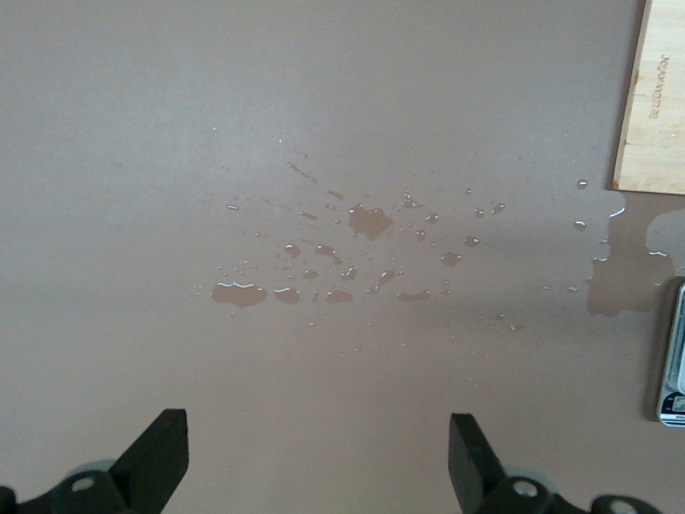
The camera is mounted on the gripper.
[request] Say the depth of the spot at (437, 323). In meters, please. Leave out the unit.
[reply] 0.592
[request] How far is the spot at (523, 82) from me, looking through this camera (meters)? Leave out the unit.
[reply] 0.536
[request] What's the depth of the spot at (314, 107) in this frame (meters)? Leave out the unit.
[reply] 0.553
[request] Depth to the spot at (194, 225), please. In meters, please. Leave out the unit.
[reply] 0.585
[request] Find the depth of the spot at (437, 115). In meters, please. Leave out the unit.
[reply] 0.548
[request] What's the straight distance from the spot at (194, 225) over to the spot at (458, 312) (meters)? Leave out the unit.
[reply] 0.364
